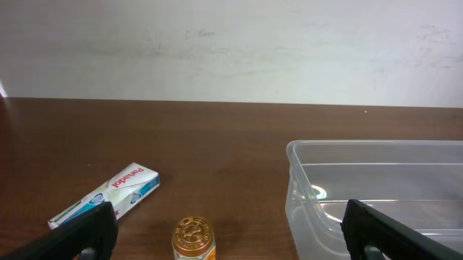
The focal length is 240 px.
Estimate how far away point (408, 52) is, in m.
0.60
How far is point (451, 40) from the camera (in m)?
0.59
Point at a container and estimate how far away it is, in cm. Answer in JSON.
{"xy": [401, 175], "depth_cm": 31.5}
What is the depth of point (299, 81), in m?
0.63
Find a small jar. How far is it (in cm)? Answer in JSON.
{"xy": [193, 241], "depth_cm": 21.7}
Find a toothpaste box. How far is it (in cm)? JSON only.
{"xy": [134, 183], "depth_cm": 31.3}
